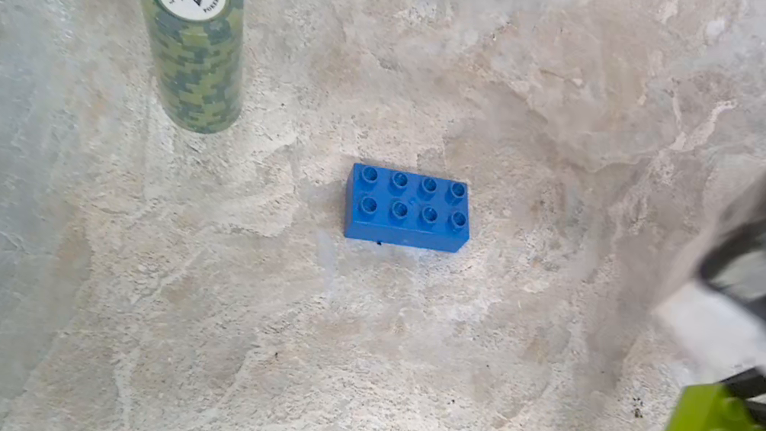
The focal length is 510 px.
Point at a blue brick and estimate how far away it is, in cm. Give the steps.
Pixel: (408, 210)
Edge pixels: (348, 199), (468, 218)
Size in pixels = √((468 − 348)² + (218 − 199)²) = 121 px
True size ≈ 6.3 cm
Distance from the camera = focal length × true size / size in pixels = 510 × 6.3 / 121 = 26.6 cm
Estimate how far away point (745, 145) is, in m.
0.384
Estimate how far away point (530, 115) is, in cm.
32.7
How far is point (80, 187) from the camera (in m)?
0.230
